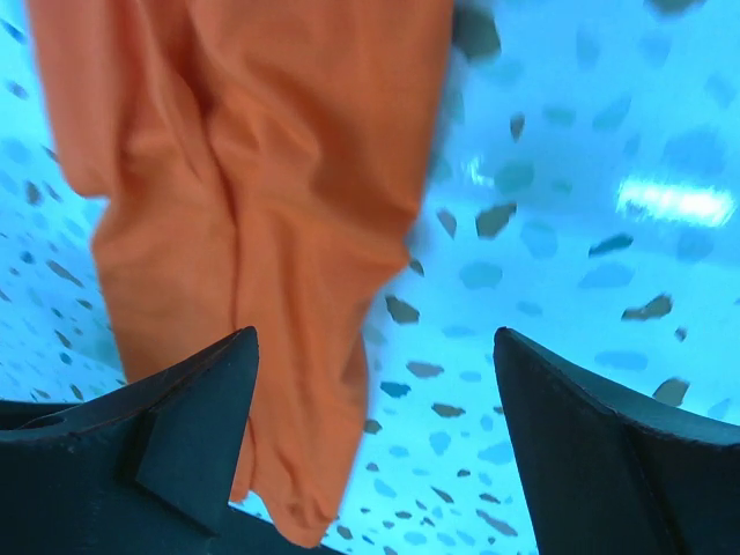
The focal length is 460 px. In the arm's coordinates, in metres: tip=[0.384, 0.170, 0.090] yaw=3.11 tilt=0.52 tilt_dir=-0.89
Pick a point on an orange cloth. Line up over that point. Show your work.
Orange cloth: pixel (252, 133)
Where the gripper would land: (431, 254)
Offset right in the image ≈ -0.080 m
Offset up in the image ≈ 0.051 m
Image right, in the arm's axes = (cos(yaw), sin(yaw)) = (cos(3.11), sin(3.11)) = (-1.000, 0.032)
Image up, in the arm's axes = (-sin(yaw), cos(yaw)) = (-0.032, -1.000)
Move = offset right × image right + offset up × image up = -0.080 × (-1.000, 0.032) + 0.051 × (-0.032, -1.000) = (0.078, -0.054) m
Target = tip + move = (0.384, 0.170) + (0.078, -0.054) = (0.462, 0.116) m
Distance to move = √(0.078² + (-0.054)²) = 0.095 m
Lined up before moving (within 0.02 m)? 0.095 ≥ 0.02, so no
